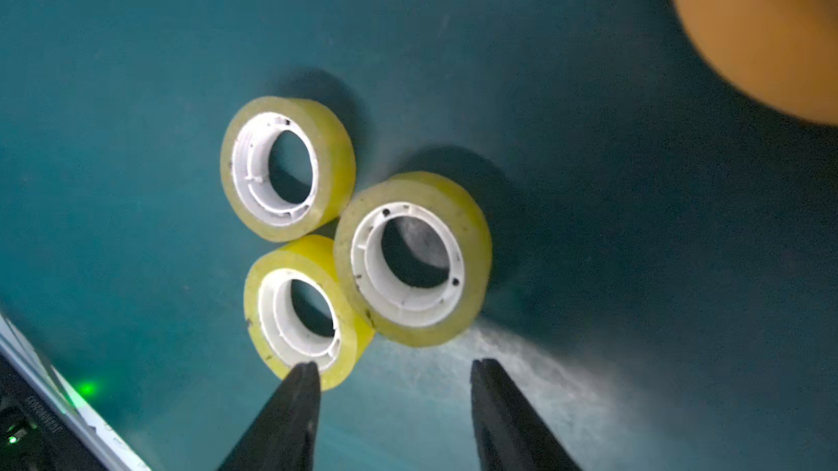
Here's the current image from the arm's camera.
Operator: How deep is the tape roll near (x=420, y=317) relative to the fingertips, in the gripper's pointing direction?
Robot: 0.6 inches
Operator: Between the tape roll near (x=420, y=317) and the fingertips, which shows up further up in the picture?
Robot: the tape roll near (x=420, y=317)
